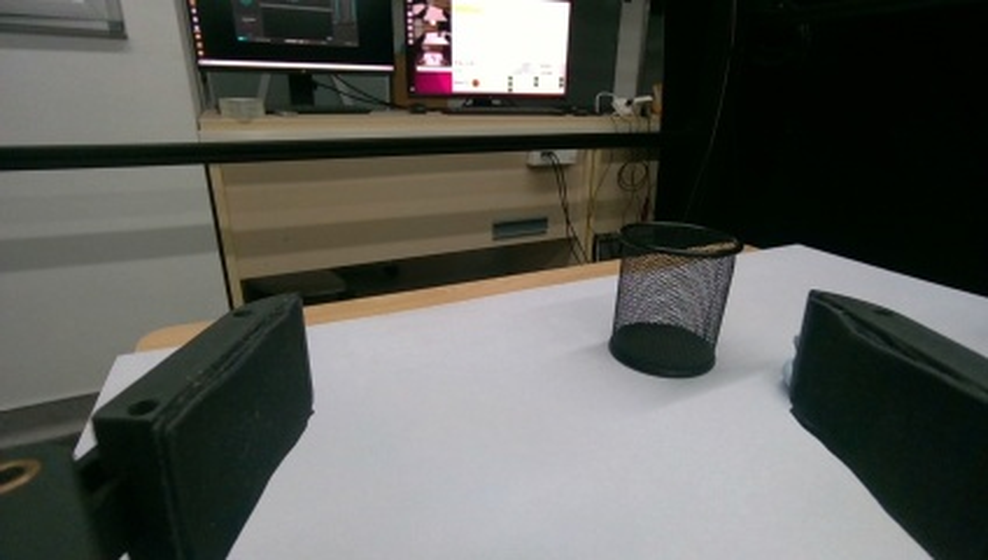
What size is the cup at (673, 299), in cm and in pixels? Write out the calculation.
Actual size ≈ 12.2 cm
Opposite edges: (664, 376), (683, 226)
Size in pixels = √((683 - 664)² + (376 - 226)²) = 151 px
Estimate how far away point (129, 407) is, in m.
0.056
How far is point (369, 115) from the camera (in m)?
1.555
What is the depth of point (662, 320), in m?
0.360
